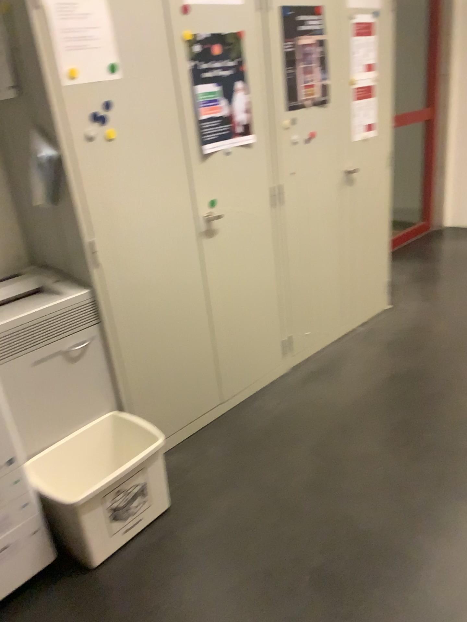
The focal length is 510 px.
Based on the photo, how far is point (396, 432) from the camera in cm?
219

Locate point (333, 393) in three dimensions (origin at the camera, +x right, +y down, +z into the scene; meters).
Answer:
(0.49, 0.44, 2.52)

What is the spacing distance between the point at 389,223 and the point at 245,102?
8.13 feet

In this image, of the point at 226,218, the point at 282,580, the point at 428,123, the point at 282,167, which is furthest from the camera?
the point at 428,123

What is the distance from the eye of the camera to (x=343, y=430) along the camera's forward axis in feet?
7.36

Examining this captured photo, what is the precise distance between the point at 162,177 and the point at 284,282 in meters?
0.93

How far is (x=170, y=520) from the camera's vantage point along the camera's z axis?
6.15 feet

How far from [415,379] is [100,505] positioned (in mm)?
1639

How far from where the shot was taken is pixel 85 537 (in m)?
1.66

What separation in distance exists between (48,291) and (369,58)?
2.07 meters

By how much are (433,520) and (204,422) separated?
1.04 m

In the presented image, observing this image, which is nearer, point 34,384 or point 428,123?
point 34,384

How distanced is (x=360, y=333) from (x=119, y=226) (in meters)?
1.76

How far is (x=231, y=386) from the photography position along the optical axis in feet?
8.14

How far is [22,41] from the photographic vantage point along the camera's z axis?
1580 mm

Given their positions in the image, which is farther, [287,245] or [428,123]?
[428,123]

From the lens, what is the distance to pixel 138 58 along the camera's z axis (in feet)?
5.80

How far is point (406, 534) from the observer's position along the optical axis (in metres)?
1.70

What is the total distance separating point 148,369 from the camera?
210 centimetres

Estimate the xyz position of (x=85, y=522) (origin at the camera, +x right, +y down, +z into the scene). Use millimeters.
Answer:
(-471, 699, 1646)

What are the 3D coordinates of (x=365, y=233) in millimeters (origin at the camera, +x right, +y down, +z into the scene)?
(787, -422, 3057)

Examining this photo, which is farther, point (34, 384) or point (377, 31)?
point (377, 31)

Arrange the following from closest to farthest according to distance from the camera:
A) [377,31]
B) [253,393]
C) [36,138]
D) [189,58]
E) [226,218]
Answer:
[36,138] → [189,58] → [226,218] → [253,393] → [377,31]
